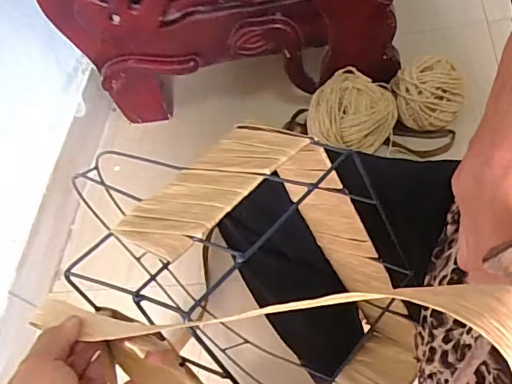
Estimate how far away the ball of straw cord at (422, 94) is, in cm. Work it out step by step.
Edge pixels: (429, 57), (429, 132)
True size ~ 15.1 cm
Size in the image = 132 - 57 = 75 px
Focal length ~ 500 px
Distance from the camera = focal length * true size / size in the image = 500 * 15.1 / 75 = 100.7 cm
